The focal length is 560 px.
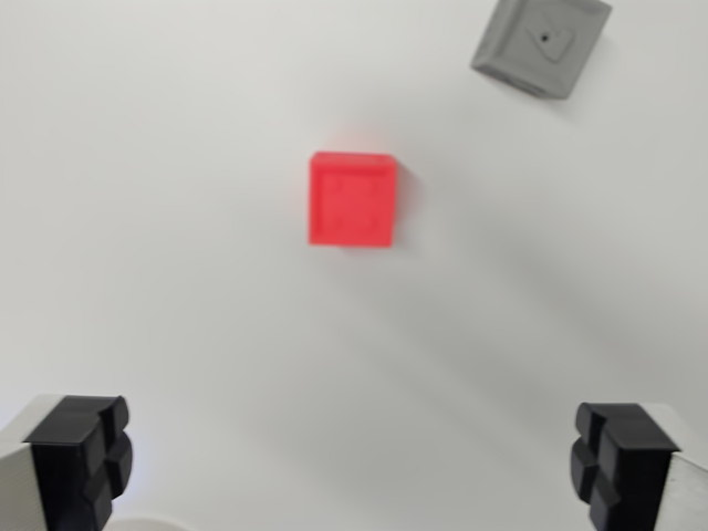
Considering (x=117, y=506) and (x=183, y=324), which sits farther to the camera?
(x=117, y=506)

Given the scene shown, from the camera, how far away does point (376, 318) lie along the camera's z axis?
425 millimetres

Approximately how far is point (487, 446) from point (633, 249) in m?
0.190

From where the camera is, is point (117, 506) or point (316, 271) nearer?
point (316, 271)

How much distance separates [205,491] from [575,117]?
406 mm

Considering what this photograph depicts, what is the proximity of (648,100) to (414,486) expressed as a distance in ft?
1.119

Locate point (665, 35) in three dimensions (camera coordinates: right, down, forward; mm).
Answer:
(198, -152, 369)

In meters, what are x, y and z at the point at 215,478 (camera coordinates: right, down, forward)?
(-0.121, 0.173, 0.463)

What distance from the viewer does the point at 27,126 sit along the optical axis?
1.263 feet

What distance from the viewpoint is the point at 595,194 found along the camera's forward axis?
0.399 m

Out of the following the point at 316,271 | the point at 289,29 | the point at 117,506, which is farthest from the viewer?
the point at 117,506

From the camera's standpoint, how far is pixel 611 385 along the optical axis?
44.1cm

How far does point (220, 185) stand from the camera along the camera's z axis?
1.303ft

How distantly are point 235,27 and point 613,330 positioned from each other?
347mm

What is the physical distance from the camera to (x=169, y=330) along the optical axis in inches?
16.81

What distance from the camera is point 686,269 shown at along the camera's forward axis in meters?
0.414

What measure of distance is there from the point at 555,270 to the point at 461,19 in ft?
0.615

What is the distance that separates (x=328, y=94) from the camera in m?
0.380

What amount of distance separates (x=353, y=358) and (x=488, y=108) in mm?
208

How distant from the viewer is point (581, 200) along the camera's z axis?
0.400 metres

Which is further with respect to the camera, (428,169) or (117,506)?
(117,506)

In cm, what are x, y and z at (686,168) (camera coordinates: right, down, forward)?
(22.6, -6.9, 39.4)

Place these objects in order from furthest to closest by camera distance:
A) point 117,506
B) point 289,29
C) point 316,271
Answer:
point 117,506 → point 316,271 → point 289,29
